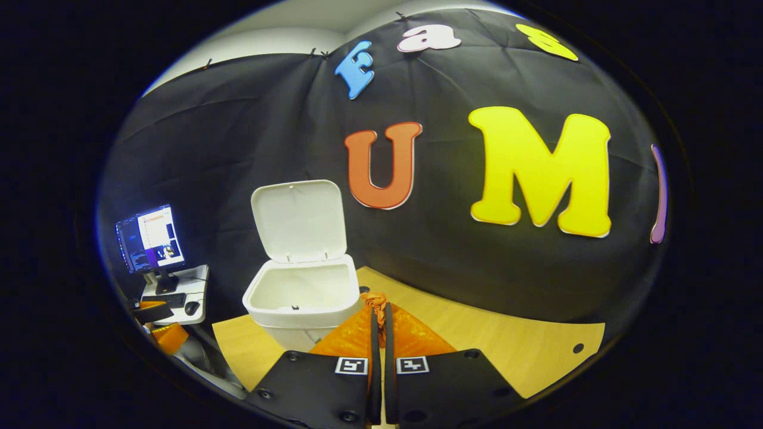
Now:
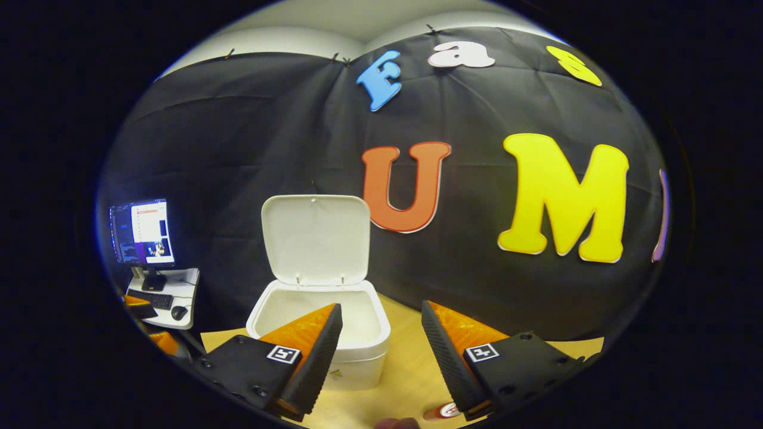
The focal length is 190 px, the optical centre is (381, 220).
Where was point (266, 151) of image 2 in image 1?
[257, 147]
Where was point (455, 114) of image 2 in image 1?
[423, 94]
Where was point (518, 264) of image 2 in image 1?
[496, 236]
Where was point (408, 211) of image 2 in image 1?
[388, 189]
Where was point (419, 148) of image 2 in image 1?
[393, 129]
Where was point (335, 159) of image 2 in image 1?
[321, 147]
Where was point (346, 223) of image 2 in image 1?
[322, 204]
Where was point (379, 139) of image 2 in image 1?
[358, 125]
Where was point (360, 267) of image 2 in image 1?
[340, 243]
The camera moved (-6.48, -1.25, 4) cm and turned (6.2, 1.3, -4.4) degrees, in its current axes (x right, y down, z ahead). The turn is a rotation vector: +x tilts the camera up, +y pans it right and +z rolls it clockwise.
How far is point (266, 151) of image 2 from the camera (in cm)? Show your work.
Match in image 1: (257, 147)
Lens distortion: too large to triangulate
Depth ≈ 70.3 cm
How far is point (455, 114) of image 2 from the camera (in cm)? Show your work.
Match in image 1: (423, 94)
Lens distortion: too large to triangulate
Depth ≈ 41.0 cm
